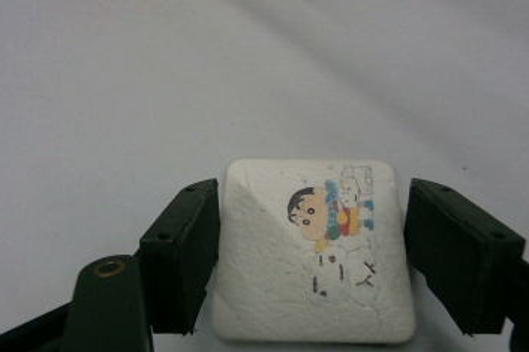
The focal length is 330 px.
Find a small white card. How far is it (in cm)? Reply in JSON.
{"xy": [312, 286], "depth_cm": 9.7}
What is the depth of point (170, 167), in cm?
12.0
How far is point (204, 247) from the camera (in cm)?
7.9
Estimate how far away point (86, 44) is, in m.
0.148
